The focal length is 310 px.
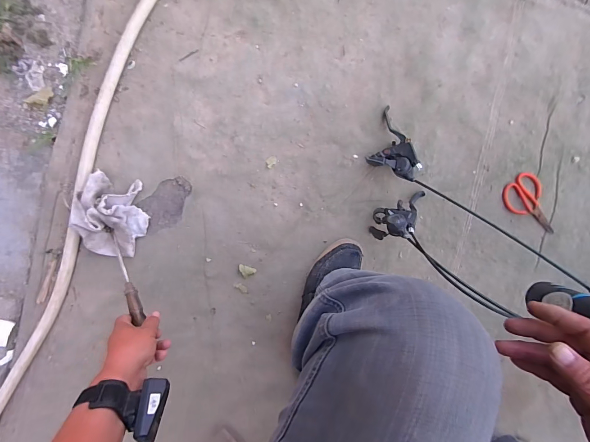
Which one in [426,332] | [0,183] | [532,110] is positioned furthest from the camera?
[532,110]

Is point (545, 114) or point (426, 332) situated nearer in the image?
point (426, 332)

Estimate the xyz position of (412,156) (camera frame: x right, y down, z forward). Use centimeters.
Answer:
(22.9, -12.6, 60.4)

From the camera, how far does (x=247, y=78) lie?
60.8 centimetres

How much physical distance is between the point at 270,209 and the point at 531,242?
608 millimetres

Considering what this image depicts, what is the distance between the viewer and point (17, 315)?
57.6 cm

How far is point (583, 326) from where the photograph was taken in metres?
0.261

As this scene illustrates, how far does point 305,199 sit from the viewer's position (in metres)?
0.647

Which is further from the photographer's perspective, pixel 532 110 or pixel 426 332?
pixel 532 110

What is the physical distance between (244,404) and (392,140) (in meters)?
0.634

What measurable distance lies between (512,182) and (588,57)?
324 mm

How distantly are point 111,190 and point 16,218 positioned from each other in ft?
0.555

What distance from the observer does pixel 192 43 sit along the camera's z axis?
1.923 feet

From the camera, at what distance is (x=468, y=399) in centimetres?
19.4

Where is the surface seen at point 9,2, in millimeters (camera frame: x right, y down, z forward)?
(-507, -387, 549)

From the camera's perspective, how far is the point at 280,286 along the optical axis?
656 mm

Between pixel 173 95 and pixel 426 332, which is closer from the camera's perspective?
pixel 426 332

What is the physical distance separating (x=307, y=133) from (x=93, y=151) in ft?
1.339

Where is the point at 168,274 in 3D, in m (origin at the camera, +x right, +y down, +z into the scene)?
(-0.254, 0.108, 0.623)

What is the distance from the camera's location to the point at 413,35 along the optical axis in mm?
636

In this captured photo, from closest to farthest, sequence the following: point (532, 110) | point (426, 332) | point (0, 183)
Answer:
point (426, 332) < point (0, 183) < point (532, 110)

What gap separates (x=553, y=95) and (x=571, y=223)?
296 millimetres

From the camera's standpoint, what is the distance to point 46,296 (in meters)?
0.589
